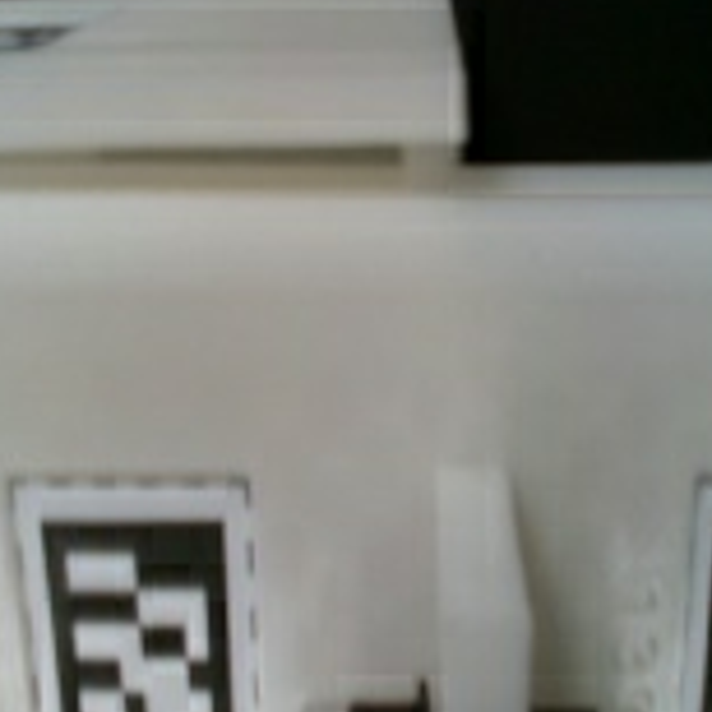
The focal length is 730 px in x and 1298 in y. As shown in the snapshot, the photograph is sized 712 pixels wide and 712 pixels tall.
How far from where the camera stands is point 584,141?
4.95 inches

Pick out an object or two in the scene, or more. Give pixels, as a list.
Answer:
- thin upright white rib (483, 626)
- box (358, 325)

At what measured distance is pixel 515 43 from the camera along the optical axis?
12.4 cm

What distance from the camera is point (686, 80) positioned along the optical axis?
12.2 cm

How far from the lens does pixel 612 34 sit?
122 mm

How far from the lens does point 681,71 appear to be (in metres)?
0.122

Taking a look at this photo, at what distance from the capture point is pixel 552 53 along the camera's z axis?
0.405 feet
